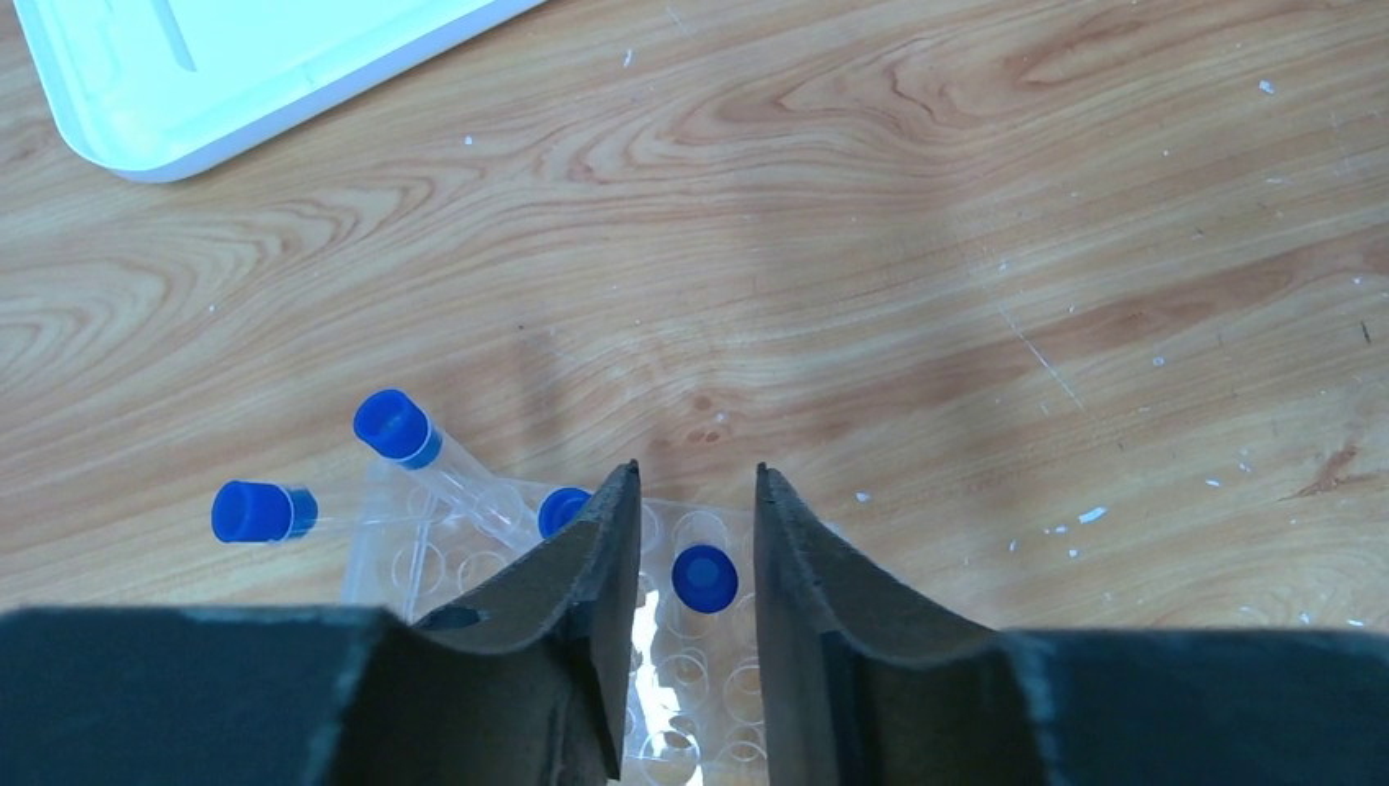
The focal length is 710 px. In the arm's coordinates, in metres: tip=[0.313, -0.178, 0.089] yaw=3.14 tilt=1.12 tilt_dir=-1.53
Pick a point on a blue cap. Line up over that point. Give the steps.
Blue cap: at (701, 573)
Where the gripper would land: (718, 509)
Gap right in the picture ≈ 0.002 m
Gap up in the picture ≈ -0.019 m
Picture right, in the arm's axes = (cos(yaw), sin(yaw)) = (cos(3.14), sin(3.14)) = (-1.000, 0.002)
Picture up, in the arm's axes = (-sin(yaw), cos(yaw)) = (-0.002, -1.000)
Move = gap right * picture right + gap up * picture up = 0.002 * (-1.000, 0.002) + (-0.019) * (-0.002, -1.000) = (-0.002, 0.019) m
Target = tip + move = (0.313, -0.178) + (-0.002, 0.019) = (0.311, -0.159) m
Length of the move = sqrt((-0.002)^2 + 0.019^2) = 0.019 m
Lined up already (within 0.02 m)? 0.019 < 0.02, so yes
